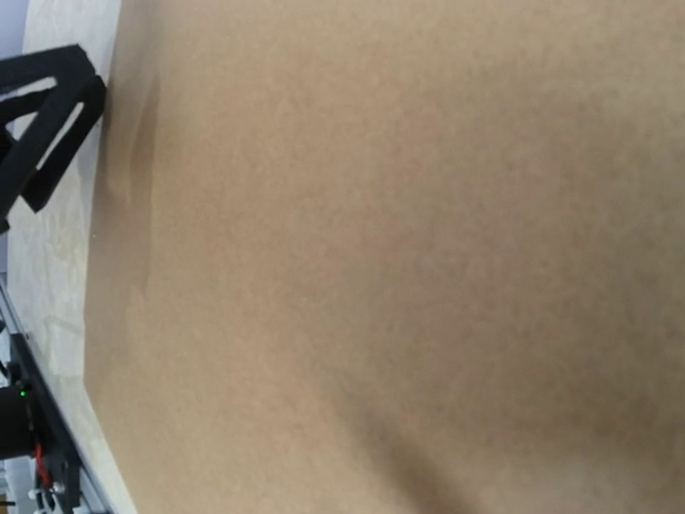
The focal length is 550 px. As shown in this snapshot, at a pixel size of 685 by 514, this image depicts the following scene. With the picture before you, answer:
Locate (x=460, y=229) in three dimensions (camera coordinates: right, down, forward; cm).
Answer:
(2.5, -0.6, 11.0)

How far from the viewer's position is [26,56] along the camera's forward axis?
174 mm

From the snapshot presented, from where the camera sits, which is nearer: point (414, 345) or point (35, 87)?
point (414, 345)

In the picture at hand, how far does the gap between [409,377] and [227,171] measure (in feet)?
0.309

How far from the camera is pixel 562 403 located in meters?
0.097

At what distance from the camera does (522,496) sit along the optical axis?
106mm

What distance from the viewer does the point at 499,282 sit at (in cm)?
10.4

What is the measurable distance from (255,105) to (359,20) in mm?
46

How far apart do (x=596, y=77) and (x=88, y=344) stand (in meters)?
0.316

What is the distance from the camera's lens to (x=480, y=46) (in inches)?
4.05

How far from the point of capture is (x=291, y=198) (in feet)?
0.500

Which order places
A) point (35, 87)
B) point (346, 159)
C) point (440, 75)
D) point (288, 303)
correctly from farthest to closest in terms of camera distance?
point (35, 87)
point (288, 303)
point (346, 159)
point (440, 75)

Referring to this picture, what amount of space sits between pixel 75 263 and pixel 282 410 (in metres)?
0.230

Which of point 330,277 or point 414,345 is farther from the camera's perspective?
point 330,277

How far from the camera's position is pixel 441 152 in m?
0.112

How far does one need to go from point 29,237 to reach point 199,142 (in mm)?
326

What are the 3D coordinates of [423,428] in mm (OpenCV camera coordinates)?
(20, 39, 122)

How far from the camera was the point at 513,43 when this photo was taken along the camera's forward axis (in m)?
0.097

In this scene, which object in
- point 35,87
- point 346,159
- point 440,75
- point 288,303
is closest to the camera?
point 440,75

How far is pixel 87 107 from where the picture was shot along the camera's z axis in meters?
0.268

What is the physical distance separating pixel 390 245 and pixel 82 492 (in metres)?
0.360

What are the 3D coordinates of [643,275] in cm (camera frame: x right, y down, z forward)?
(5.2, 0.3, 8.6)
